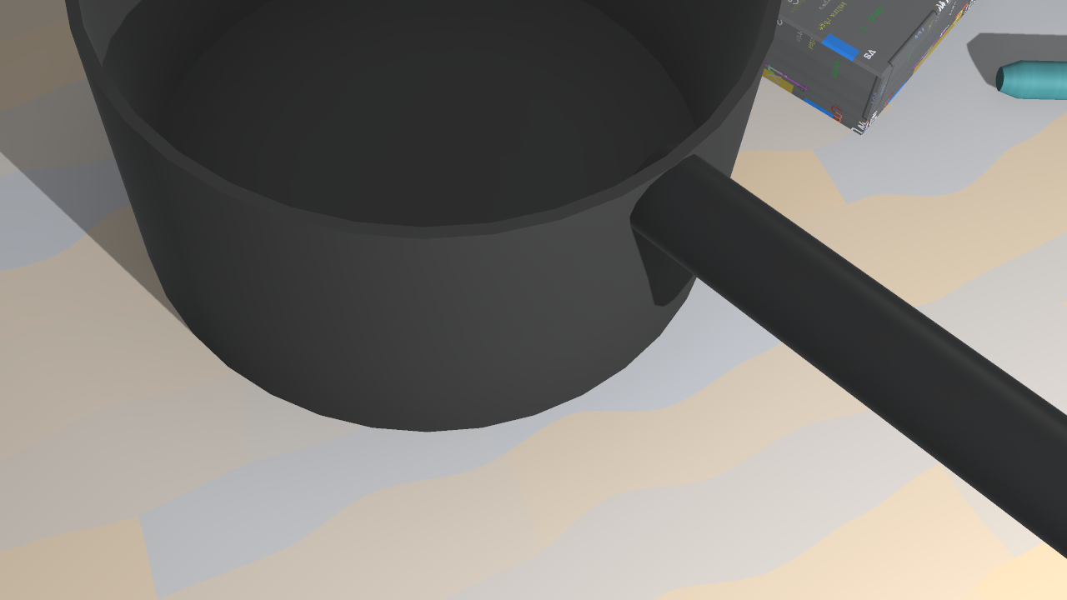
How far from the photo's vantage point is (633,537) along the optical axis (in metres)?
0.400

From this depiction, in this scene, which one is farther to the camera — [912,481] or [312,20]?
[312,20]

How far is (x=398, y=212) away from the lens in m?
0.444

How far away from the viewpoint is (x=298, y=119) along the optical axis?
0.459 metres

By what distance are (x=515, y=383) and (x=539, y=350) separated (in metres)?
0.016

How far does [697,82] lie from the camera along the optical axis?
17.94 inches

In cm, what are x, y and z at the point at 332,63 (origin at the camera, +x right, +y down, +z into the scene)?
(-6.0, -7.0, 47.1)

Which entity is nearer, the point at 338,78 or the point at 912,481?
the point at 912,481

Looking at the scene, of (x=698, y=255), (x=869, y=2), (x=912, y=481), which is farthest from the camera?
(x=869, y=2)

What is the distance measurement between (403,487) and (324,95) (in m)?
0.127

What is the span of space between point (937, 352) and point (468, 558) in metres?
0.140

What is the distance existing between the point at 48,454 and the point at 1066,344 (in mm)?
275

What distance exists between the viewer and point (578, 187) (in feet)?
1.482

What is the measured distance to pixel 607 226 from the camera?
34.7cm

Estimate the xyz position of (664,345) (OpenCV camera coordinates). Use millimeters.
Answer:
(36, 12, 430)

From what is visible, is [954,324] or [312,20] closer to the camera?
[954,324]

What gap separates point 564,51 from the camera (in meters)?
0.478

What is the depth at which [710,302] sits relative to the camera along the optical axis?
1.438ft

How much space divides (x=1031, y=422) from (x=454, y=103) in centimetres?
22.1

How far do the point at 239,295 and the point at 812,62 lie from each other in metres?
0.187

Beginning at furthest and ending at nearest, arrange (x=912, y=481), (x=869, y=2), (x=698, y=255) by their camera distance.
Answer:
(x=869, y=2) → (x=912, y=481) → (x=698, y=255)

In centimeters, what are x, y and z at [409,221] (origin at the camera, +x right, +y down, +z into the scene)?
(-3.5, -2.2, 44.3)

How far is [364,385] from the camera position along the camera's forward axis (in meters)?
0.392
